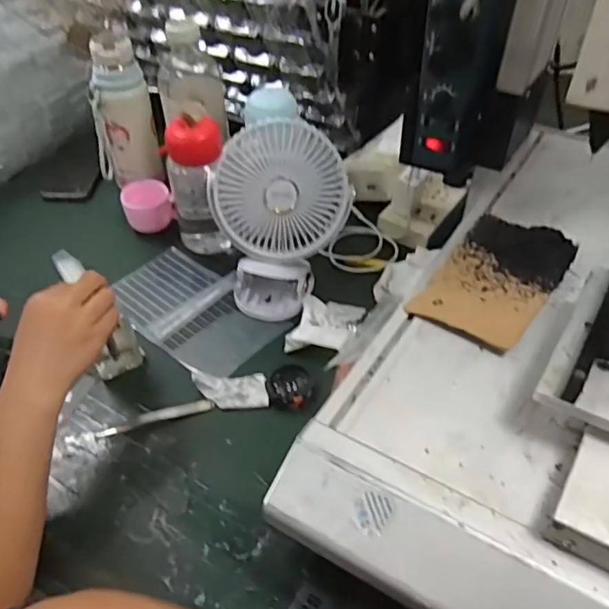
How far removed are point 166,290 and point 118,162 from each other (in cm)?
26.0

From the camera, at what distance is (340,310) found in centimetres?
67.8

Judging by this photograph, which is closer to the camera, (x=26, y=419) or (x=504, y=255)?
(x=26, y=419)

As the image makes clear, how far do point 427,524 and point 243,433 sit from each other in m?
0.264

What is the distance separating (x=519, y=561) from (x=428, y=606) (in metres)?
0.063

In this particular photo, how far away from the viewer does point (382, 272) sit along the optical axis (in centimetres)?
73.2

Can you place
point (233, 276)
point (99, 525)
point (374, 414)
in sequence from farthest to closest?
1. point (233, 276)
2. point (99, 525)
3. point (374, 414)

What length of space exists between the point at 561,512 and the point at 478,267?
0.249m

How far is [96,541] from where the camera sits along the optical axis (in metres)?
0.477

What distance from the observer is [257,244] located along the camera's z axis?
0.677m

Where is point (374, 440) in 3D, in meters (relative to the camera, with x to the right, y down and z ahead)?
(0.050, 0.099, 0.382)

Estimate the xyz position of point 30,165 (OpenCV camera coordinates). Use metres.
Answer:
(-0.458, -0.224, 0.943)

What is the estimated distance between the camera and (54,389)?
459 millimetres

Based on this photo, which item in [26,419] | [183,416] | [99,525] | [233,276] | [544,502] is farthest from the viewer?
[233,276]

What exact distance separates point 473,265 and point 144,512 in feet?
1.261

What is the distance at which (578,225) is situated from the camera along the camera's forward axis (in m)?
0.567

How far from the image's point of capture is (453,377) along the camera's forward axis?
1.388 feet

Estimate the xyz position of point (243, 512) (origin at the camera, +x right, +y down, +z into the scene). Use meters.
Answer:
(-0.058, 0.200, 0.493)

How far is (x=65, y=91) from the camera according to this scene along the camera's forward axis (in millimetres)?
957

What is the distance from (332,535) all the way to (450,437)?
0.109 metres

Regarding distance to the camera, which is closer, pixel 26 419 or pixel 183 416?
pixel 26 419

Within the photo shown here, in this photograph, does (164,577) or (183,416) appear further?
(183,416)

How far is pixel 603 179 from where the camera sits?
61.9 centimetres
